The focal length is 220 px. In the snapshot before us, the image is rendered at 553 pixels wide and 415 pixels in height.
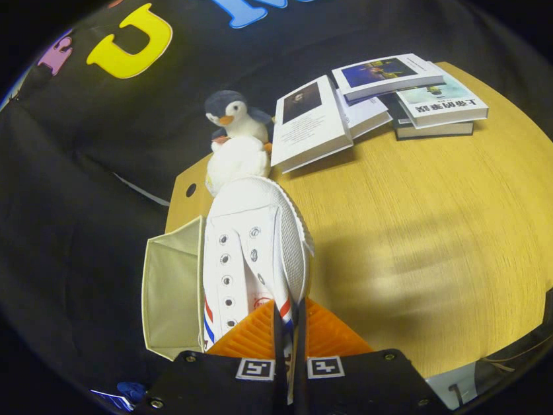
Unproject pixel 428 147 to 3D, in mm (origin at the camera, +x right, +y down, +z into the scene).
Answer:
(276, -131, 314)

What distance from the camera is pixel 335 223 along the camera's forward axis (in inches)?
14.49

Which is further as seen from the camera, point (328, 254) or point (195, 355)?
point (328, 254)

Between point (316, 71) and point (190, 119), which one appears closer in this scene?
point (316, 71)

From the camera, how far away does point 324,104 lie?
0.402 m

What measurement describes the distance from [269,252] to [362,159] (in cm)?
33.2

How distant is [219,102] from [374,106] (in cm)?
33.1

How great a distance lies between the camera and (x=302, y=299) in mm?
127

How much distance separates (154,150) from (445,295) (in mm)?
1022

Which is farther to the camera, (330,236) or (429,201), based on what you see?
(330,236)

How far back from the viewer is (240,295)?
0.435ft

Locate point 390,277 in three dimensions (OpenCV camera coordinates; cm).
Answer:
(17.1, 12.0, 27.9)

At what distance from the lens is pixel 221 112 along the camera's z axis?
43.6cm

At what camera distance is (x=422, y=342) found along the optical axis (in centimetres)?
20.1

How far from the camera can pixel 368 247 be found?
318 millimetres

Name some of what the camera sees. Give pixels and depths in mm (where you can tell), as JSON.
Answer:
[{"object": "wooden table", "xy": [442, 248], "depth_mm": 244}, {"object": "white canvas shoe", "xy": [250, 248], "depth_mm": 146}, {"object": "plush penguin", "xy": [234, 116], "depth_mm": 453}, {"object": "beige fabric storage box", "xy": [174, 288]}]

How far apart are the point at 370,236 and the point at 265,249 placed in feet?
0.796

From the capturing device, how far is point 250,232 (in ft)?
0.497
